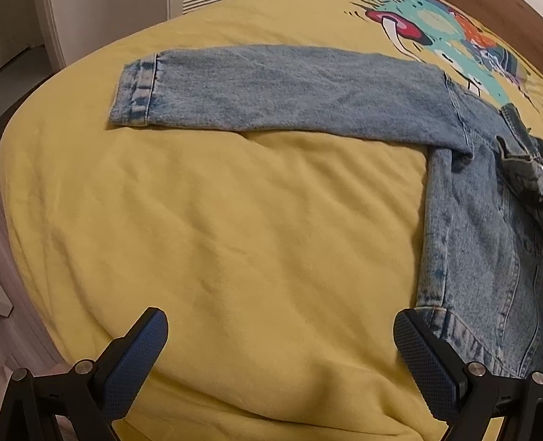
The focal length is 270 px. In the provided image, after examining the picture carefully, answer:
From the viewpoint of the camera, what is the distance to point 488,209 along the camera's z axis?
0.221m

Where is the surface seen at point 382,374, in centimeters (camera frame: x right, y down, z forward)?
(7.4, 10.2, 14.7)

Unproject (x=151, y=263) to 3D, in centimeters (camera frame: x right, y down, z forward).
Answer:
(-7.7, 2.7, 15.9)

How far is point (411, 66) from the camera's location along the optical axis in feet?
1.048

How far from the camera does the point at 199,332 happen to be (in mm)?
140

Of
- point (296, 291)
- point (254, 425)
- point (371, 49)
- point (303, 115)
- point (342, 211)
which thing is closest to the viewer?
point (254, 425)

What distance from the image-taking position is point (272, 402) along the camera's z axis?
4.89 inches

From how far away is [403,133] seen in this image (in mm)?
236

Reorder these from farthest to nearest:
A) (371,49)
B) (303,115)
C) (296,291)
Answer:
(371,49), (303,115), (296,291)

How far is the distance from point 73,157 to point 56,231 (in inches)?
2.91

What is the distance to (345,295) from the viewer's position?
0.554 ft

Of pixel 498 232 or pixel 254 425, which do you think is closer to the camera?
pixel 254 425

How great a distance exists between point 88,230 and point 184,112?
13.1 centimetres

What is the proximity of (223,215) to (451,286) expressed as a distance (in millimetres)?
175

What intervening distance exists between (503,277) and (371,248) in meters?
0.157

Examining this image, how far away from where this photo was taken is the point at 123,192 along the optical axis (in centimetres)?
18.0

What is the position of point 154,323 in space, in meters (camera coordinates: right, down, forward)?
(-0.048, 0.042, 0.098)

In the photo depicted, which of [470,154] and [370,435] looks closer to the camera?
[370,435]

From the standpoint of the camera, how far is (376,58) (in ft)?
1.039

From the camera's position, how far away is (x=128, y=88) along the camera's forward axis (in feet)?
0.714

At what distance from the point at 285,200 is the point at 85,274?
0.502 feet

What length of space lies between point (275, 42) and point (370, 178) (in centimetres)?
24.0
